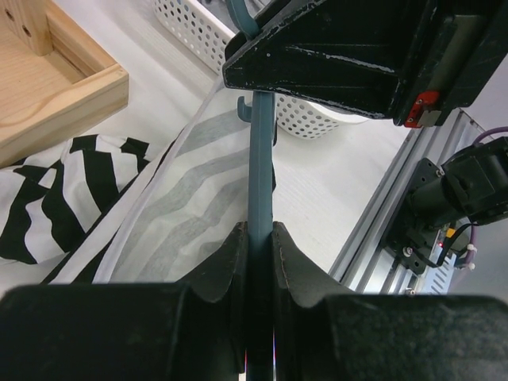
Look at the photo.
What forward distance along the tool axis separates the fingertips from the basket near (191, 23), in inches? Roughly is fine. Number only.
12
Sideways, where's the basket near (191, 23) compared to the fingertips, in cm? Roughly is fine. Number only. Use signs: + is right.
-8
